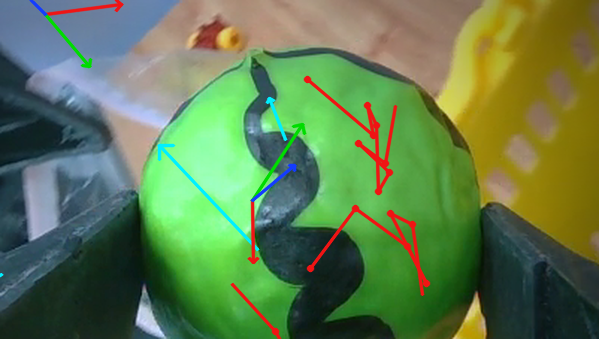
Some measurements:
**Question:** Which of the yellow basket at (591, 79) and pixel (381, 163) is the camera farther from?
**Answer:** The yellow basket at (591, 79).

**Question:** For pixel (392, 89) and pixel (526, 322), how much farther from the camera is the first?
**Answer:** Around 2.5cm.

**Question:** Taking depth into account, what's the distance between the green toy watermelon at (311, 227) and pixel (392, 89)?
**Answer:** Around 3.5cm.

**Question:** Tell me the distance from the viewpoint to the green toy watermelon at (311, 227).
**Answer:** Around 11.4cm.

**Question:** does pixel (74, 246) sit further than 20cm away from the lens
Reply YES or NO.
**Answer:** NO.

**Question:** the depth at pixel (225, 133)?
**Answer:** Around 12.3cm.

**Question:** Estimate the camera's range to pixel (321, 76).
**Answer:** Around 12.7cm.

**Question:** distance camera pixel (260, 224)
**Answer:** Around 11.5cm.

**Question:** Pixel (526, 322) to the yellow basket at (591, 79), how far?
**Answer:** Around 18.0cm.

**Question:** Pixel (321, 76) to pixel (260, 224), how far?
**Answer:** Around 3.3cm.

